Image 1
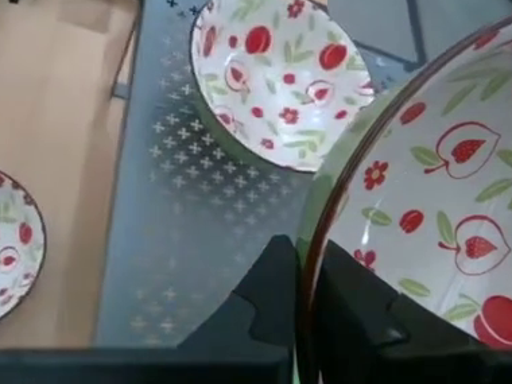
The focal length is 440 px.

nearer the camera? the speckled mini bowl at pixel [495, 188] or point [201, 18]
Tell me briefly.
The speckled mini bowl at pixel [495, 188] is the nearer one.
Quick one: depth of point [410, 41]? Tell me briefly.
2076 millimeters from the camera.
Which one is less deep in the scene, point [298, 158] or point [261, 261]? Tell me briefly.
That would be point [261, 261].
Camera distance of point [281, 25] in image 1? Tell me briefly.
I'd say 280 millimeters.
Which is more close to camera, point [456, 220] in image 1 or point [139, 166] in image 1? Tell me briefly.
Point [456, 220] in image 1 sits closer.
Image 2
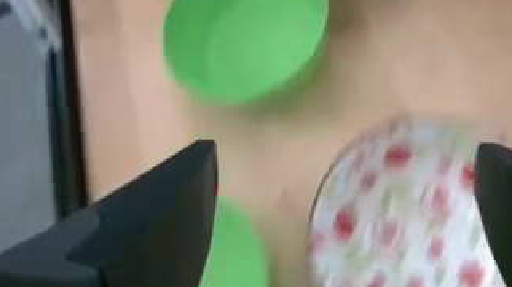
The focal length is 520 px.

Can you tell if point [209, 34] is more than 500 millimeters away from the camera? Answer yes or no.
no
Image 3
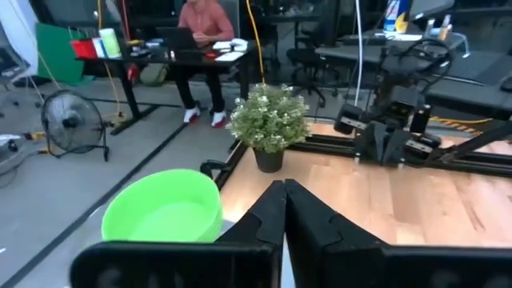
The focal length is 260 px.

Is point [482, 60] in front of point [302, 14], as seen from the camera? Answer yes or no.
yes
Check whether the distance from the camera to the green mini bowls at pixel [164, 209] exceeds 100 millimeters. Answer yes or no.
yes
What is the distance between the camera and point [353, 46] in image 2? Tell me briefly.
Maybe 349 millimeters.
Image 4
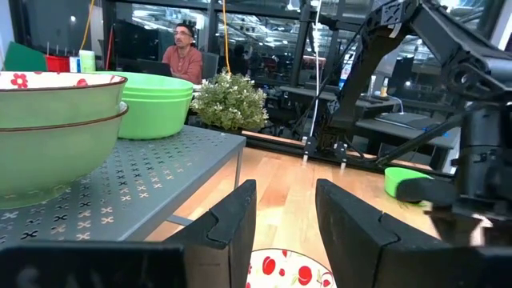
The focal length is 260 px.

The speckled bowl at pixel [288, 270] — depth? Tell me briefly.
Roughly 258 millimeters.
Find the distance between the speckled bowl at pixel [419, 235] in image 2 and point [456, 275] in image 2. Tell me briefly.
Approximately 28 millimeters.
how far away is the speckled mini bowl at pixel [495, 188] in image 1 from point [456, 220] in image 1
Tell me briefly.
Approximately 16 millimeters.
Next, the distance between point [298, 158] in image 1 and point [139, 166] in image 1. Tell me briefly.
Just about 97 millimeters.
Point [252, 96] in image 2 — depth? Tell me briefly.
I'd estimate 328 millimeters.
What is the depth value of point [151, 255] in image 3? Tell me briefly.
The camera is 35 millimeters from point [151, 255] in image 3.
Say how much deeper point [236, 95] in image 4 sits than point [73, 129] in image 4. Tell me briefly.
My estimate is 477 millimeters.
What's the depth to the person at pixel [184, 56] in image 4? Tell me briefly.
Close to 2391 millimeters.
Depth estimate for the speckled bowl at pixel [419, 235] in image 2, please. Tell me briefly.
Somewhere near 288 millimeters.
